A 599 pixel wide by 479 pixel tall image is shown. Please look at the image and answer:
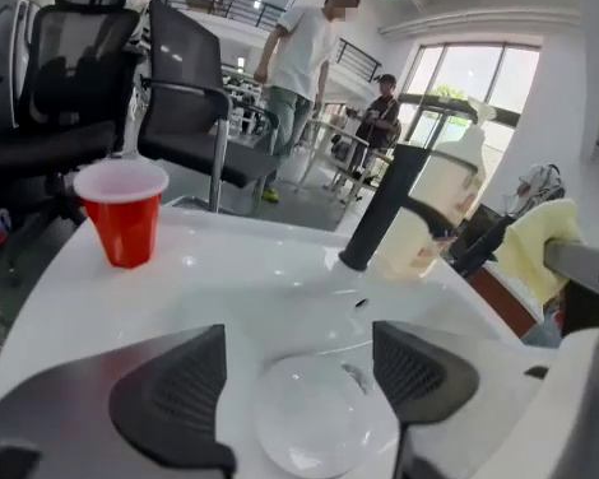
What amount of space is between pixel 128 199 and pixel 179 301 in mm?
93

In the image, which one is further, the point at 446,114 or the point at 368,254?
the point at 446,114

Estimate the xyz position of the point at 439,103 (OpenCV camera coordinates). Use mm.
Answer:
(3280, -3183, 3332)

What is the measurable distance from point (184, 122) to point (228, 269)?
32.28 inches

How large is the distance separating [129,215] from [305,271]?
0.622 ft

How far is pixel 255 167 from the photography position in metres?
0.65

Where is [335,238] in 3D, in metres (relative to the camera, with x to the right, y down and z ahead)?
(0.060, -0.001, 0.314)

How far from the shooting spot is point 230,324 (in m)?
0.16

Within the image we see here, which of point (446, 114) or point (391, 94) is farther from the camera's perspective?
point (446, 114)

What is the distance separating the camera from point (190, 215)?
0.726ft

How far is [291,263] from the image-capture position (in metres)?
0.24

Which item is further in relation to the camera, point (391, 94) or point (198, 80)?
point (391, 94)

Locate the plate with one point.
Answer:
(311,417)

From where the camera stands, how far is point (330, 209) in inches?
76.59

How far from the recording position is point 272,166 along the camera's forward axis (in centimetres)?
81.9

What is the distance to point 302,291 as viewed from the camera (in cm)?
21.6

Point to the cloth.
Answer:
(539, 246)

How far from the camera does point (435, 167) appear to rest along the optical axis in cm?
24.4

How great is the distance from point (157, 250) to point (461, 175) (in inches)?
15.35
